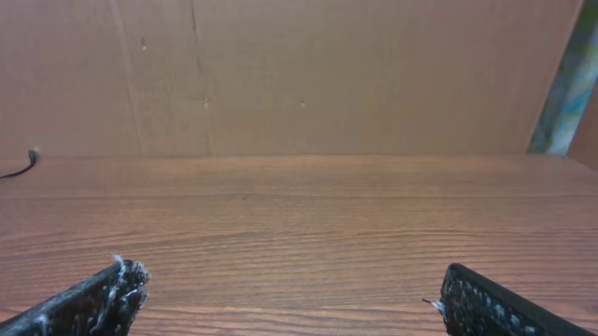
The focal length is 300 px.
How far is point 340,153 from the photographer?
64.0 centimetres

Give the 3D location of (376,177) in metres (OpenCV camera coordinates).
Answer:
(0.142, 0.020, 0.542)

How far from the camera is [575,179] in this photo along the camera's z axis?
0.53m

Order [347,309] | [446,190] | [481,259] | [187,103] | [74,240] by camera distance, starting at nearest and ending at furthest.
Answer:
1. [347,309]
2. [481,259]
3. [74,240]
4. [446,190]
5. [187,103]

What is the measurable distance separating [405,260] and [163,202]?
36.5cm

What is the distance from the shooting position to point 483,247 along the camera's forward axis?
1.224ft

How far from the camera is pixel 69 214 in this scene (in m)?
0.45

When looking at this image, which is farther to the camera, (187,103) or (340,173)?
(187,103)

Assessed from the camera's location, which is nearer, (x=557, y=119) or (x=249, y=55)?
(x=249, y=55)

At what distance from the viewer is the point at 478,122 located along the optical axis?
0.61m

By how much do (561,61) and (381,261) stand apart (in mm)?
536

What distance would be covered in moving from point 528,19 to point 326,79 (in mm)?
365

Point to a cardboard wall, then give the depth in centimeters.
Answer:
(299, 76), 57.4 centimeters

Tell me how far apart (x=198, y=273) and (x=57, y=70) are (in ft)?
1.69

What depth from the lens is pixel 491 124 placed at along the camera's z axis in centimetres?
61.0

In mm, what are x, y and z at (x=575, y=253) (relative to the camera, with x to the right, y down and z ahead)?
(336, 105, 363)

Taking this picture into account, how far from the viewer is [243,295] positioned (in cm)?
31.4

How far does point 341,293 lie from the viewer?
0.31 m
